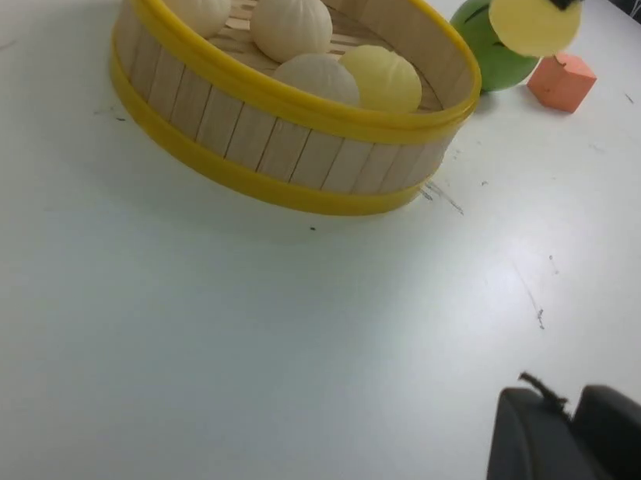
Input: Depth-wise, how much farther is the spot at x=606, y=47 than the spot at x=218, y=450?
A. 56.1 centimeters B. 267.6 centimeters C. 584.2 centimeters D. 122.5 centimeters
Output: A. 56.1 centimeters
Input: For this image, is the camera closer to the spot at x=5, y=316 or not, when compared with the spot at x=587, y=318?
A. Yes B. No
Output: A. Yes
Input: Any idea how far the spot at x=5, y=316 is from the spot at x=606, y=47?
A. 35.9 centimeters B. 75.3 centimeters
Output: B. 75.3 centimeters
Input: what's the real distance the spot at x=127, y=3 to the spot at x=587, y=318
A. 48.9 centimeters B. 13.2 centimeters C. 31.6 centimeters D. 20.4 centimeters
Output: C. 31.6 centimeters
Input: Where along the depth axis is the spot at x=377, y=160, counting from the camera?
A. 37.7 centimeters B. 23.3 centimeters
Output: A. 37.7 centimeters
